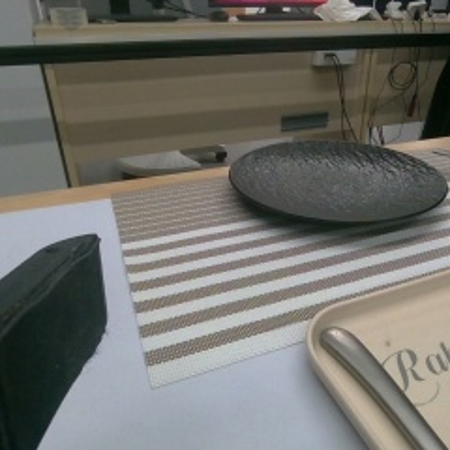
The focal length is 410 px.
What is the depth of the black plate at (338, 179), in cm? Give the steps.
Physical span ~ 20.1 cm
Edges: (231, 182), (445, 182)
Span in pixels = 445 - 231 = 214 px
Depth = focal length * physical span / span in pixels = 410 * 20.1 / 214 = 38.5 cm
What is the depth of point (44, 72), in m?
1.209
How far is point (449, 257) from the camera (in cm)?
30.7
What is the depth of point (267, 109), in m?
1.550
